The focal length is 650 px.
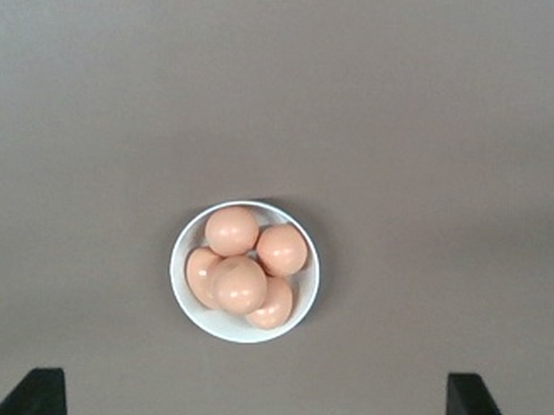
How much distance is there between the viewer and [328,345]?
0.59 meters

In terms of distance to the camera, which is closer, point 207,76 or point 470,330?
point 207,76

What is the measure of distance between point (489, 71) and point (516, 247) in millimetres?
154

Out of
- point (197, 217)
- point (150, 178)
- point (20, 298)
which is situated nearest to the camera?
point (197, 217)

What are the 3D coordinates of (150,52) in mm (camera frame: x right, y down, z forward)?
(-103, -127, 526)

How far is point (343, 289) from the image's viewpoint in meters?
0.57

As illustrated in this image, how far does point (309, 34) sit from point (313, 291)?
207 mm

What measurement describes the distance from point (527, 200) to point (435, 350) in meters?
0.15

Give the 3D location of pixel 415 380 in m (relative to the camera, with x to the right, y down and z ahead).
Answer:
(0.125, 0.154, 0.593)

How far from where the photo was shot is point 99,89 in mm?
536

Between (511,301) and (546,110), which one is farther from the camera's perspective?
(511,301)

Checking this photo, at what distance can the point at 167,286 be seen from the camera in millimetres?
581

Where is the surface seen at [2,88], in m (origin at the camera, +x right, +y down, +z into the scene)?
(-0.228, -0.100, 0.541)

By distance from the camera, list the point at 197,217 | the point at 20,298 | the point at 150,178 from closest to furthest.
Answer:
the point at 197,217
the point at 150,178
the point at 20,298

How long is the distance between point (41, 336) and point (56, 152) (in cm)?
17.1

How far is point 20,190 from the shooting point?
564mm

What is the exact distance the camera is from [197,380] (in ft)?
1.99

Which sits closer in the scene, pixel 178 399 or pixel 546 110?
pixel 546 110

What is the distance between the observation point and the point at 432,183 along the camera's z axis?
0.54 m

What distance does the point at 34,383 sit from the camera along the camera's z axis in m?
0.14

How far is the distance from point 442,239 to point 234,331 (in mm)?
191

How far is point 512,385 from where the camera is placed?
1.932ft

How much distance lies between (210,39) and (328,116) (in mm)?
115
